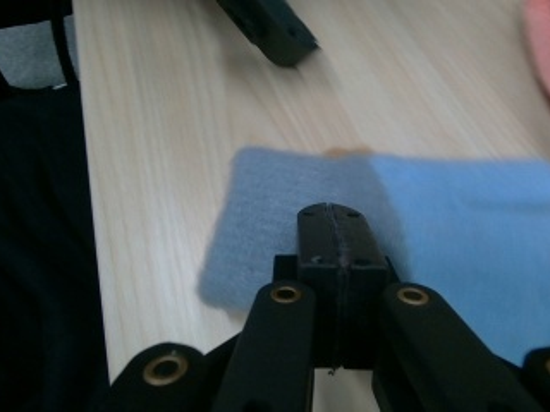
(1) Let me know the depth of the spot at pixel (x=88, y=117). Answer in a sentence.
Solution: The spot at pixel (x=88, y=117) sits 17.8 cm from the camera.
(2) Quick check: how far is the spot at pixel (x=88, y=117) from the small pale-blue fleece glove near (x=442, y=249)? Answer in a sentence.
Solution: The Euclidean distance from the spot at pixel (x=88, y=117) to the small pale-blue fleece glove near (x=442, y=249) measures 16.4 cm.
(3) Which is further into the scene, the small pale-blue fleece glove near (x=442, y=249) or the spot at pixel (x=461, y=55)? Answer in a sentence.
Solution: Measured from the camera, the farther of the small pale-blue fleece glove near (x=442, y=249) and the spot at pixel (x=461, y=55) is the spot at pixel (x=461, y=55).
